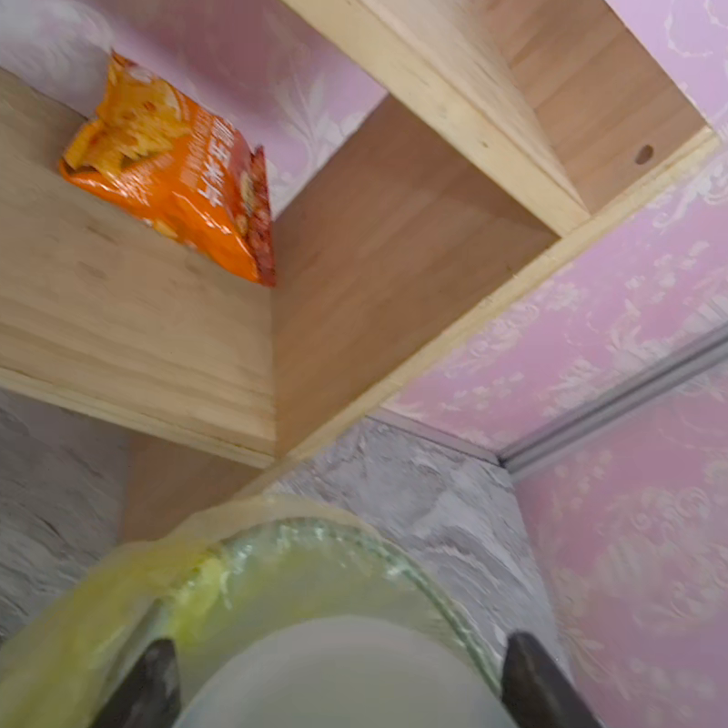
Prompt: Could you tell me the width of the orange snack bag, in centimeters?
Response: It measures about 8.8 centimetres.

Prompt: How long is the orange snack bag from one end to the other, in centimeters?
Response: Around 13.3 centimetres, longest side.

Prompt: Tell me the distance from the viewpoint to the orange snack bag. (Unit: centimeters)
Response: It's about 36.9 centimetres away.

